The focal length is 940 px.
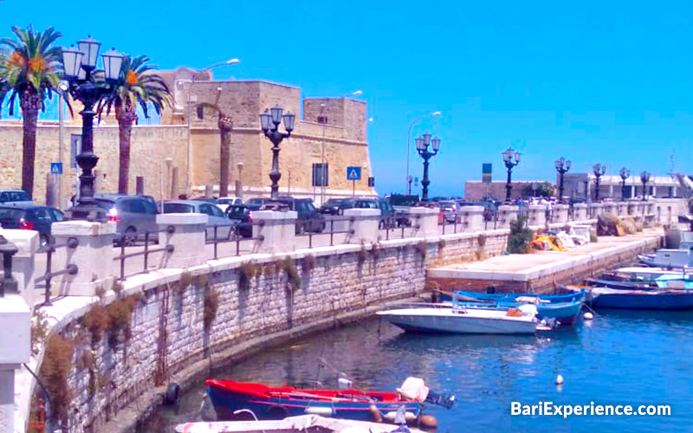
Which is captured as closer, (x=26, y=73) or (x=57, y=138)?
(x=26, y=73)

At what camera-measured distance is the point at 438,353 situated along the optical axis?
24688 mm

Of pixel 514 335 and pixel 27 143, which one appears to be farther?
pixel 27 143

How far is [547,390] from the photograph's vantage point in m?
20.8

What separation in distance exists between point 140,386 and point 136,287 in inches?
73.4

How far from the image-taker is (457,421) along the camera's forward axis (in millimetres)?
17469

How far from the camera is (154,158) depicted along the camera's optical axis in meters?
61.5

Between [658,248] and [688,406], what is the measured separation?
41.0 metres

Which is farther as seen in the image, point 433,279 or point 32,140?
point 32,140

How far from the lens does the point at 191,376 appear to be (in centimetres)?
1886

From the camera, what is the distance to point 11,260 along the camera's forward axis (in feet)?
31.3

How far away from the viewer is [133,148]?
61312 millimetres

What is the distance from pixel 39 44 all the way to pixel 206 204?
55.7 feet

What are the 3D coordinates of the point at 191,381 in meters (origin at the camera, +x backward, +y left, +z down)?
(-18.70, 3.10, 3.29)

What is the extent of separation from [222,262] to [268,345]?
10.2 ft

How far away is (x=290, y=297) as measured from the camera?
2458 cm

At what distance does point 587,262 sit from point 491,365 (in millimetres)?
18837

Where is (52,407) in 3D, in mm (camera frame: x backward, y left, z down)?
(-11383, 3573, 2320)

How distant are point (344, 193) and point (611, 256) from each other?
1145 inches

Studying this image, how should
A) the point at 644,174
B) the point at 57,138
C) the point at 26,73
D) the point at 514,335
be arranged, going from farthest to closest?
1. the point at 644,174
2. the point at 57,138
3. the point at 26,73
4. the point at 514,335

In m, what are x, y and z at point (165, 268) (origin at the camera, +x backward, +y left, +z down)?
(-18.59, 3.60, 1.02)

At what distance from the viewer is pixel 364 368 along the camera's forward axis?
73.8 feet

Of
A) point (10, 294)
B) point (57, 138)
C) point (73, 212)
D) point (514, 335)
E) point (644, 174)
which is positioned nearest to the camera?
point (10, 294)
